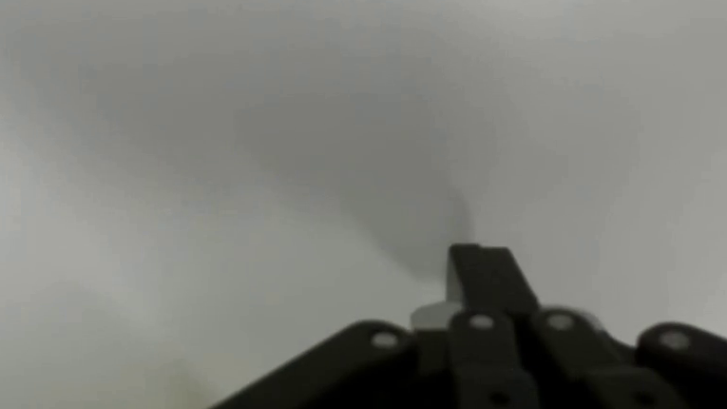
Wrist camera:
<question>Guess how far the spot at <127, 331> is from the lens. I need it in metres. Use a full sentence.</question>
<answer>The camera depth at the spot at <127, 331> is 0.190 m.</answer>
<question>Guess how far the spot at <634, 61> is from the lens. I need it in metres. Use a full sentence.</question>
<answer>The camera depth at the spot at <634, 61> is 0.167 m.</answer>
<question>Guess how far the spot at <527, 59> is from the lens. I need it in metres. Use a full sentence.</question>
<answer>The camera depth at the spot at <527, 59> is 0.168 m.</answer>
